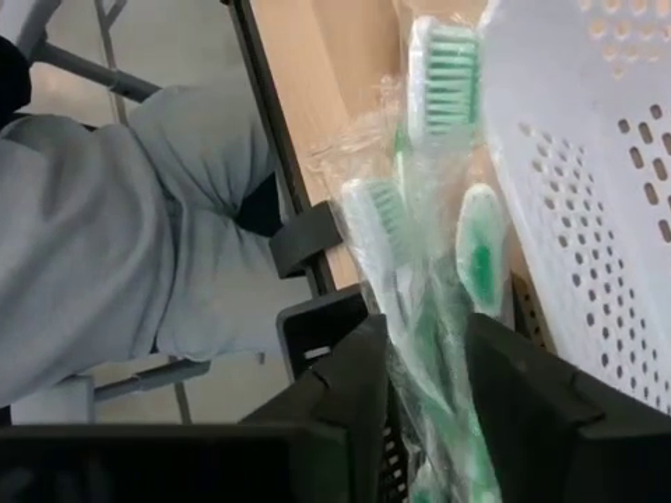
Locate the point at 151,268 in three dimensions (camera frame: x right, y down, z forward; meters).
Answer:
(-0.271, 0.026, 0.701)

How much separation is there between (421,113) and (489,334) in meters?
0.054

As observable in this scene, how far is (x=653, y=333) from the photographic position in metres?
0.146

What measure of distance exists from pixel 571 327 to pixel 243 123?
2.581 feet

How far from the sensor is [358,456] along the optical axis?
6.4 cm

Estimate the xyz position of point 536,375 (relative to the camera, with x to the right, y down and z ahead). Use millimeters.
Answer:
(32, 20, 69)

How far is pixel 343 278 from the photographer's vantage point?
257 mm

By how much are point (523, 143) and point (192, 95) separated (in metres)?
0.855

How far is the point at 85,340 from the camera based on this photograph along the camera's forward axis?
64.7cm

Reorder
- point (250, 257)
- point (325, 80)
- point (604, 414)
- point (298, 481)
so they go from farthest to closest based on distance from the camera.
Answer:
1. point (250, 257)
2. point (325, 80)
3. point (604, 414)
4. point (298, 481)

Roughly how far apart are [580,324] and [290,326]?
0.135 meters

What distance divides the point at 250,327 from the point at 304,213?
1.836ft

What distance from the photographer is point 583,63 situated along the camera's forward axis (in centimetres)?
13.9

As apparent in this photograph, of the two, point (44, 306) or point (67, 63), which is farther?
point (67, 63)

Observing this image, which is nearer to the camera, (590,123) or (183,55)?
(590,123)

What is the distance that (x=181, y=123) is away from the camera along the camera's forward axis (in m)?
0.831

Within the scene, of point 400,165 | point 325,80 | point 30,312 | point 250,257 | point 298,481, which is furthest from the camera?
point 250,257

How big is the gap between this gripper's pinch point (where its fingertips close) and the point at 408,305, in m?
0.023

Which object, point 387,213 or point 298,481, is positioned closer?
point 298,481

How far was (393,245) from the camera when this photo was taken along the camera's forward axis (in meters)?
0.124

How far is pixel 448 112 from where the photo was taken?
107 millimetres

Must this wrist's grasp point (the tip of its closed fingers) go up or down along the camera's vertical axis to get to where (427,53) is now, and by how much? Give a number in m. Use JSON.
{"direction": "up", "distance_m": 0.064}

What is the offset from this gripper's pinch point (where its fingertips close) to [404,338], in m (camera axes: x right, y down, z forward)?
(0.000, 0.007, 0.028)

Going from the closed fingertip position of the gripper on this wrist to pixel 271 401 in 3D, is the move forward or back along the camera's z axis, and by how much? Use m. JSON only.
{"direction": "back", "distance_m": 0.041}

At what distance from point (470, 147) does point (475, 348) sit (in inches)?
1.99

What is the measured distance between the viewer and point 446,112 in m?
0.107

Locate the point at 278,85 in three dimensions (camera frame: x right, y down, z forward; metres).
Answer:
(-0.034, -0.103, 0.284)
